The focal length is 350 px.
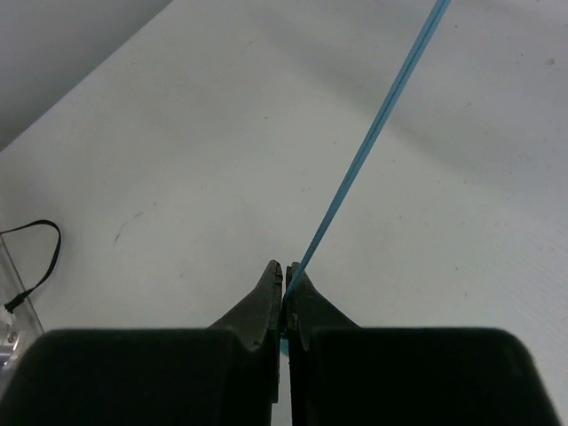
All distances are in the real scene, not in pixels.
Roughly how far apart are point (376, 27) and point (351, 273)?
28.0 centimetres

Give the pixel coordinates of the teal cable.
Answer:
(373, 133)

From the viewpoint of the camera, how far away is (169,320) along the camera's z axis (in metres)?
0.321

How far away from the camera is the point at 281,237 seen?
324mm

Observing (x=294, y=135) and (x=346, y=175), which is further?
(x=294, y=135)

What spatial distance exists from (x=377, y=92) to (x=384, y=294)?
204 millimetres

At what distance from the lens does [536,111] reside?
0.306 meters

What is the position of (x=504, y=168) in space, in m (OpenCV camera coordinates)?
(0.184, -0.040, 0.295)

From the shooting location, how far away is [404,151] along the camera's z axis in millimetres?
324

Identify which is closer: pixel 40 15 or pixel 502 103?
pixel 502 103

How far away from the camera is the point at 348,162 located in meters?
0.335

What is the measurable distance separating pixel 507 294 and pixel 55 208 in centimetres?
47.6

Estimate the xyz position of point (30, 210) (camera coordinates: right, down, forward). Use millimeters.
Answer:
(-317, -6, 424)

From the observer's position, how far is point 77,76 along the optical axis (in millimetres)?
571

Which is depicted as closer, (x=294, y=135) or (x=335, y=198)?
(x=335, y=198)

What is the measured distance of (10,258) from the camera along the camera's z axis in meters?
0.402

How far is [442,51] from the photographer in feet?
1.163

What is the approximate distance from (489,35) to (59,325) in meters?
0.524
